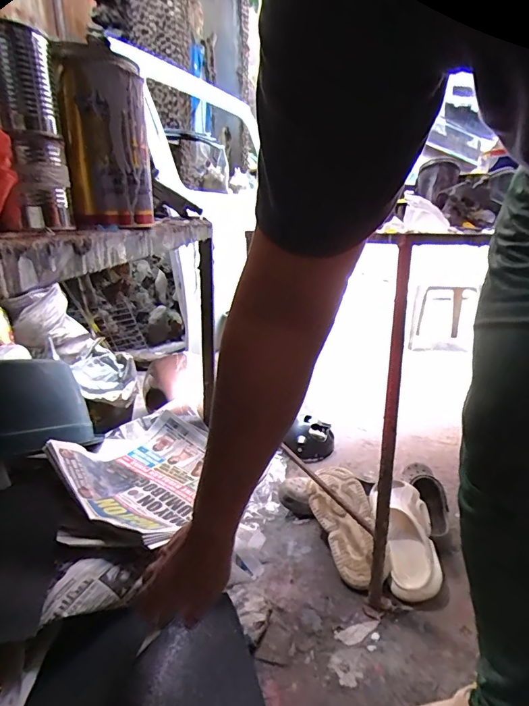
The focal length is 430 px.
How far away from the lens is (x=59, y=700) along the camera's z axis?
19.69 inches

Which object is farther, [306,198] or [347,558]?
[347,558]

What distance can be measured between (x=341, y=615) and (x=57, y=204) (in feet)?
2.85

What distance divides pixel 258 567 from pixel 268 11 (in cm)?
68.8

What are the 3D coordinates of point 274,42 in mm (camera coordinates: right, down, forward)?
(6, -181, 250)

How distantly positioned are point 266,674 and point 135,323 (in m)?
2.11

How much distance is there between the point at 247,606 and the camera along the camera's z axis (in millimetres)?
843

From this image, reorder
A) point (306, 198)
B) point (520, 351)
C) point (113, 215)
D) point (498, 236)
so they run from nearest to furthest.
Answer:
point (306, 198) < point (113, 215) < point (520, 351) < point (498, 236)

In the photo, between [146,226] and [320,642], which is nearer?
[146,226]

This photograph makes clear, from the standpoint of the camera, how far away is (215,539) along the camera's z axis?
1.484 feet

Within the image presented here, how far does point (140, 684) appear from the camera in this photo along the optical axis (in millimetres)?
508

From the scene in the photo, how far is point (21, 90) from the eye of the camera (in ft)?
1.01

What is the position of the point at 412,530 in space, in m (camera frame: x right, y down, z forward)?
(0.331, 0.396, 0.956)

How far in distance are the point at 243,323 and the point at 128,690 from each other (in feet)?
1.53

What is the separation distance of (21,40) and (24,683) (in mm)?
654

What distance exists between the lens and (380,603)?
85.1cm

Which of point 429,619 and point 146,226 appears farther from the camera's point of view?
point 429,619

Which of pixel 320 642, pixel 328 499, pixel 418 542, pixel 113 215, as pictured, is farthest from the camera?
pixel 328 499

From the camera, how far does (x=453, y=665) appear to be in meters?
0.74

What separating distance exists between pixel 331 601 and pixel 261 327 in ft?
2.46

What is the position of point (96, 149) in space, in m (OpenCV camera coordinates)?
(-0.152, -0.183, 0.386)

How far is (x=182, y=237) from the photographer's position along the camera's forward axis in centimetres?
58.9

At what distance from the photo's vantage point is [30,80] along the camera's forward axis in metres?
0.31
